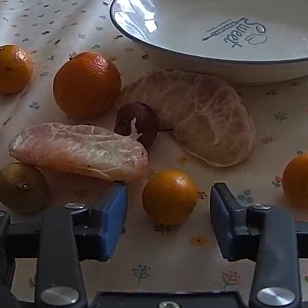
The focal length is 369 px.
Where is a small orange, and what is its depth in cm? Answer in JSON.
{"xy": [169, 196], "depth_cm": 15.8}
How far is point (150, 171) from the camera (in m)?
0.195
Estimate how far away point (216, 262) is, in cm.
14.7
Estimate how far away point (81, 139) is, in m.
0.182
